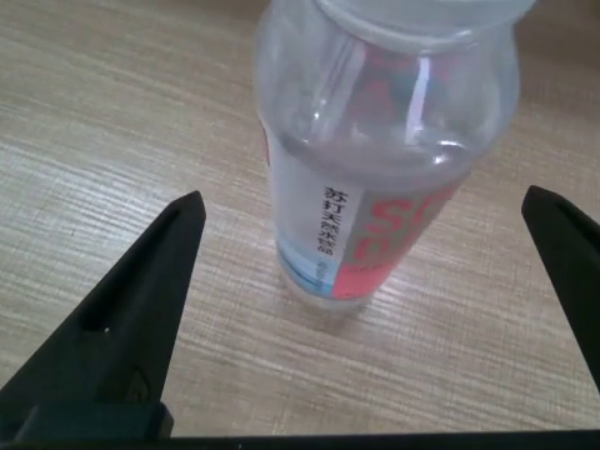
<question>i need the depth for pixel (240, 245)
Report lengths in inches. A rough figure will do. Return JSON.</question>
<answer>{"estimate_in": 10}</answer>
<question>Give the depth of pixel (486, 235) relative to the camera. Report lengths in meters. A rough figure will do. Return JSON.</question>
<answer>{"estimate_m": 0.24}</answer>
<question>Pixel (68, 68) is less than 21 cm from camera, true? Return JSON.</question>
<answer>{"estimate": false}</answer>
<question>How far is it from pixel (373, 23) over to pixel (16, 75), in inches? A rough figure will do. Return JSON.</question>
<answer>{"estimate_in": 12}</answer>
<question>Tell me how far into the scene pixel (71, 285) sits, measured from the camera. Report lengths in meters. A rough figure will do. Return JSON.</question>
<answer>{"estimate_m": 0.23}</answer>
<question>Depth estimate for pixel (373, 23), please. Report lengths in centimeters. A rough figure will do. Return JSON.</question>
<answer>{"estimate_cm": 7}</answer>
